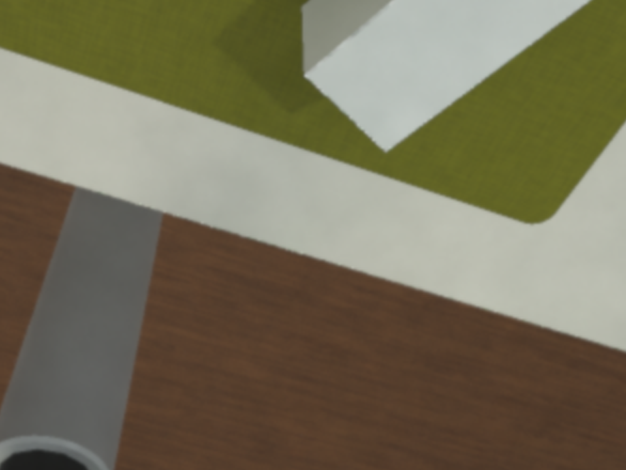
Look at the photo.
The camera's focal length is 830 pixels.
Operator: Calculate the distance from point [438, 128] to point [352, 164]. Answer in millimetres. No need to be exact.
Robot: 47
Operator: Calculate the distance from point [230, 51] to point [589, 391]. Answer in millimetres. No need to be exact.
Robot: 1463
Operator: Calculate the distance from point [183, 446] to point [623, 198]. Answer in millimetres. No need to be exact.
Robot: 1463
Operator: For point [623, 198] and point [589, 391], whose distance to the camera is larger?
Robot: point [589, 391]
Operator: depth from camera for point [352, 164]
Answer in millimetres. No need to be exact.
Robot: 435
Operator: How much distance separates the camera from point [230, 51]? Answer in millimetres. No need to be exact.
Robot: 393
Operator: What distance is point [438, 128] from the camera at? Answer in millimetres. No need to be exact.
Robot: 423
